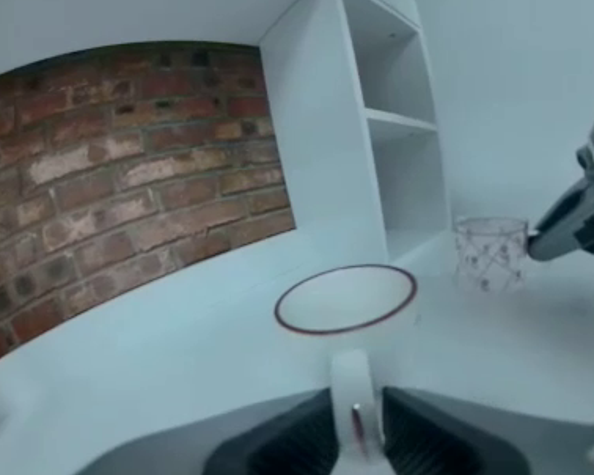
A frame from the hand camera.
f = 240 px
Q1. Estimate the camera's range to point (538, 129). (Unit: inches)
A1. The range from the camera to point (538, 129) is 17.7 in.

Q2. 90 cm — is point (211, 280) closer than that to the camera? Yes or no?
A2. Yes

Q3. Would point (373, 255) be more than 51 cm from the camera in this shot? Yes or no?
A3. No

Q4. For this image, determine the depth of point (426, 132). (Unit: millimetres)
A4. From where the picture was taken, point (426, 132) is about 473 mm away.

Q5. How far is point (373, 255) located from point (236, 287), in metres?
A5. The distance separating point (373, 255) and point (236, 287) is roughly 0.260 m.

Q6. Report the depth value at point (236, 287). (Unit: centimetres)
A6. In camera coordinates, point (236, 287) has a depth of 44.9 cm.

